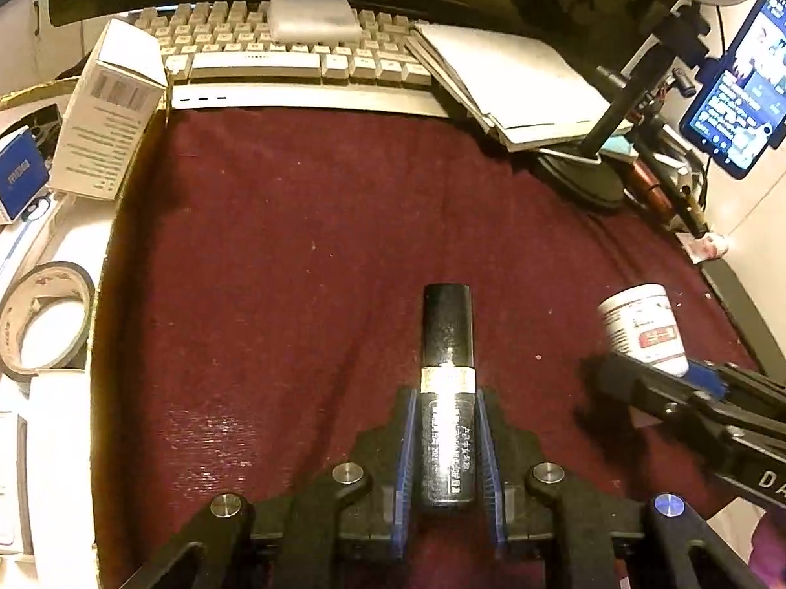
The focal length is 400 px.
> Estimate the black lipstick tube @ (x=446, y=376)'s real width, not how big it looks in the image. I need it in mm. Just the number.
16
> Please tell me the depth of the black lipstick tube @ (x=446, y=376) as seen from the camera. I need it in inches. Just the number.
4.5
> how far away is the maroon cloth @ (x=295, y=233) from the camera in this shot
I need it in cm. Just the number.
19.3
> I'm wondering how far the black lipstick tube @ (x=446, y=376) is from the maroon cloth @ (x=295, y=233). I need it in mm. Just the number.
124
